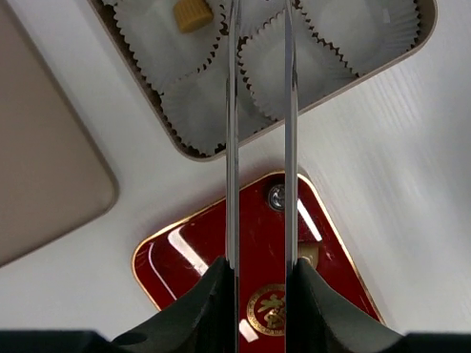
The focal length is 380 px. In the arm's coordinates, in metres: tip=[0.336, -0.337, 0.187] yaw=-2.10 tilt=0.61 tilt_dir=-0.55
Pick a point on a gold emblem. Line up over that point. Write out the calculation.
Gold emblem: pixel (265, 304)
Spot straight below the gripper: (260, 190)
Gap right in the picture ≈ 0.004 m
Gap up in the picture ≈ -0.109 m
Picture right, in the arm's axes = (cos(yaw), sin(yaw)) = (cos(-2.10), sin(-2.10)) = (-0.505, -0.863)
Picture up, in the arm's axes = (-sin(yaw), cos(yaw)) = (0.863, -0.505)
Move = gap right × picture right + gap up × picture up = 0.004 × (-0.505, -0.863) + (-0.109) × (0.863, -0.505) = (-0.096, 0.052) m
New position = tip + move = (0.336, -0.337) + (-0.096, 0.052) = (0.240, -0.285) m
Length of the move = √((-0.096)² + 0.052²) = 0.109 m
Lined up to begin with (within 0.02 m)? 0.109 ≥ 0.02, so no
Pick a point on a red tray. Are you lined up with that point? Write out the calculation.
Red tray: pixel (174, 257)
Spot straight below the gripper: (260, 190)
Gap right in the picture ≈ -0.077 m
Gap up in the picture ≈ -0.061 m
Picture right, in the arm's axes = (cos(yaw), sin(yaw)) = (cos(-2.10), sin(-2.10)) = (-0.505, -0.863)
Picture up, in the arm's axes = (-sin(yaw), cos(yaw)) = (0.863, -0.505)
Move = gap right × picture right + gap up × picture up = -0.077 × (-0.505, -0.863) + (-0.061) × (0.863, -0.505) = (-0.014, 0.097) m
New position = tip + move = (0.336, -0.337) + (-0.014, 0.097) = (0.322, -0.240) m
Length of the move = √((-0.014)² + 0.097²) = 0.098 m
Lined up (within 0.02 m)? 0.098 ≥ 0.02, so no
